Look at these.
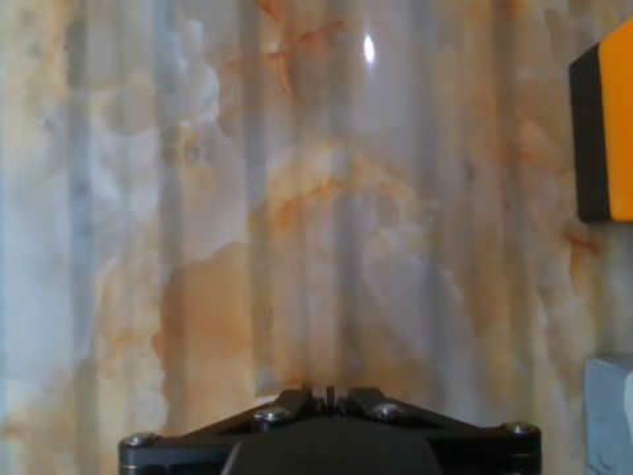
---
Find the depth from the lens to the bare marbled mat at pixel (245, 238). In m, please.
~0.28m

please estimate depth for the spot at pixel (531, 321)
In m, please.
~0.28m

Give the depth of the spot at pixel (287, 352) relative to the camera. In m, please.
~0.27m

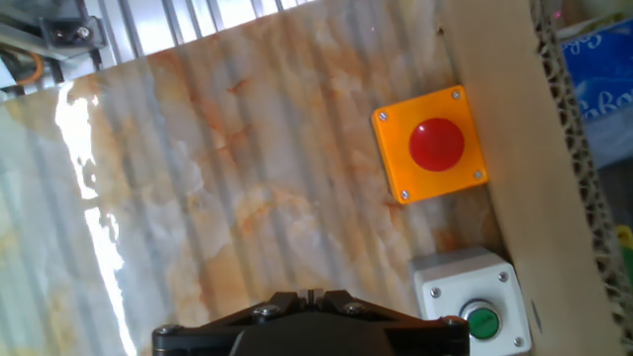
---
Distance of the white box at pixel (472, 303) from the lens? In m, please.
~0.34m

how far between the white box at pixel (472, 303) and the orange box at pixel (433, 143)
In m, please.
~0.12m

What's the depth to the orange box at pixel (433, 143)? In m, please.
~0.33m

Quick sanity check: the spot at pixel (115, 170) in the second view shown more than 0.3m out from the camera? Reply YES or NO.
YES

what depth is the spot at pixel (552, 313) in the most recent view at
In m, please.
~0.23m

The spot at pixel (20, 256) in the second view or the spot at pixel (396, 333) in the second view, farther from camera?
The spot at pixel (20, 256) in the second view

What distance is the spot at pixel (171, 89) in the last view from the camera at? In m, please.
~0.42m

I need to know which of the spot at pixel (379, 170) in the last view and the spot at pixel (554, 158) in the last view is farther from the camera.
The spot at pixel (379, 170) in the last view

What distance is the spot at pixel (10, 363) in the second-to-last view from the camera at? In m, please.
~0.27m

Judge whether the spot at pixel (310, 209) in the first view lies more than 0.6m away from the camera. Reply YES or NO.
NO

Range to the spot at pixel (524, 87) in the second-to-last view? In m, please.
~0.28m

